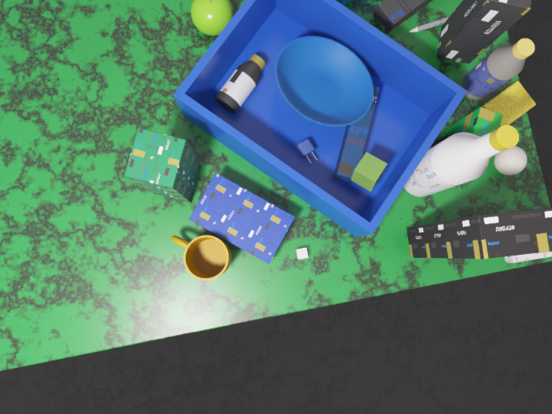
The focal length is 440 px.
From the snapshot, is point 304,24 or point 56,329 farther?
point 304,24

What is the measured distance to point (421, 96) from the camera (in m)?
0.833

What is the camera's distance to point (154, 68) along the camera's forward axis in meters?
0.858

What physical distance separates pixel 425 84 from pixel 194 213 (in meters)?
0.472

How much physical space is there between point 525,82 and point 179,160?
5.723 feet

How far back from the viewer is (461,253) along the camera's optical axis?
0.628 meters

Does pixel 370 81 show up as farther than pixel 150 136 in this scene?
Yes

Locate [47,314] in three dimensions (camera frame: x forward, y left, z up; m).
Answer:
(0.799, 0.411, -0.193)

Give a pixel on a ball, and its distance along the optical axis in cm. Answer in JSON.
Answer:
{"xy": [510, 161], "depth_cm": 81.6}

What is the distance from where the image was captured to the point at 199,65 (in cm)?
73.8

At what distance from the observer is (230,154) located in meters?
0.846

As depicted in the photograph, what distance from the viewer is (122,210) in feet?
2.708

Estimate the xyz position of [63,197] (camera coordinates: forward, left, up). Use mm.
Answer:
(823, 394, 17)

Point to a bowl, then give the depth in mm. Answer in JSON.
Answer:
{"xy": [324, 81], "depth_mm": 820}

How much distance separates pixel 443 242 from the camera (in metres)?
0.688

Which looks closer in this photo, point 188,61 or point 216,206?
point 216,206

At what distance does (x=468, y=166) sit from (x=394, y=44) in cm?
26.2

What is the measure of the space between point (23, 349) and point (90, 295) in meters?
0.146

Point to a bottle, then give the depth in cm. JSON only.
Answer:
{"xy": [497, 69], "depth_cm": 76.4}

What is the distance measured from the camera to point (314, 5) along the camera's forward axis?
0.791 meters

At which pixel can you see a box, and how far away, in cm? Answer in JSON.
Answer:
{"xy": [164, 165], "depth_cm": 64.4}
